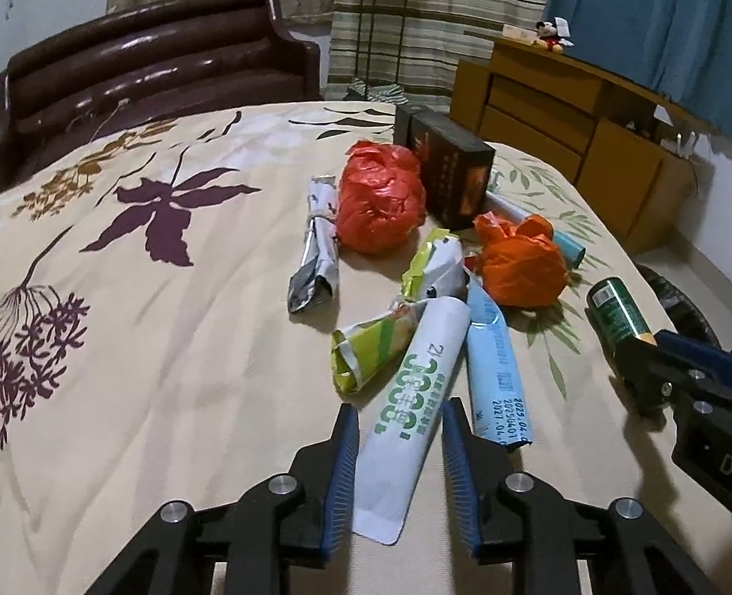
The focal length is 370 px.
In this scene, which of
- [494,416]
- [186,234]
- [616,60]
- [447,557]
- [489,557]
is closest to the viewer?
[489,557]

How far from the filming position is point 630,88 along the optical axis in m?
0.911

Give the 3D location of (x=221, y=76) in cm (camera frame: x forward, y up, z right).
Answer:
(176.8, 130.8, -87.7)

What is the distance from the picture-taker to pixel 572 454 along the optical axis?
0.111 meters

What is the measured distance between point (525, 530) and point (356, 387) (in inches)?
3.18

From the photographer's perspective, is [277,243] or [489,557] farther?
[277,243]

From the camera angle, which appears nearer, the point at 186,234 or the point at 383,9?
the point at 186,234

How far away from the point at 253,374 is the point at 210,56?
2.363m

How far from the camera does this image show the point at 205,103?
1492mm

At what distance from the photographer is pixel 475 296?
0.148m

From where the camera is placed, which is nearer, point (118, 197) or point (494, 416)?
point (494, 416)

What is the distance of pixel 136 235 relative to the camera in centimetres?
19.7

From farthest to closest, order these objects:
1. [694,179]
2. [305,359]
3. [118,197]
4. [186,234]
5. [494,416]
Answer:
[694,179] > [118,197] > [186,234] > [305,359] > [494,416]

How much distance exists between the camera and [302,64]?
1.737 m

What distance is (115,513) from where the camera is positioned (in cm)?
8.7

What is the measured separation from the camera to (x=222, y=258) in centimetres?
18.3

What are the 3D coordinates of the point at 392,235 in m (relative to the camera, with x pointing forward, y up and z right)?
(0.170, 0.029, 0.012)

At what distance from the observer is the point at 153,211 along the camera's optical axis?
0.217 metres

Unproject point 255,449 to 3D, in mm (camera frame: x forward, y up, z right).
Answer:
(113, -50, -38)

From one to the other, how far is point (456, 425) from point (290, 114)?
0.428 metres

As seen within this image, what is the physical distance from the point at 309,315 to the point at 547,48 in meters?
1.840

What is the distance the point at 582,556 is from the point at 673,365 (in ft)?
0.285

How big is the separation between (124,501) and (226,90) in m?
1.981
